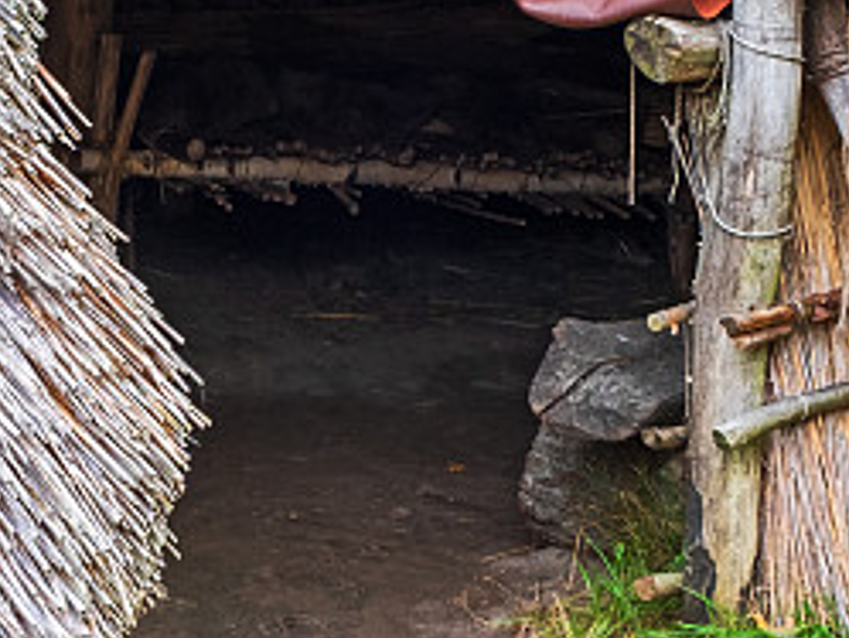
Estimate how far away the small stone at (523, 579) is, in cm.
592.4
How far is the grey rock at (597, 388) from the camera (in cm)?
578.9
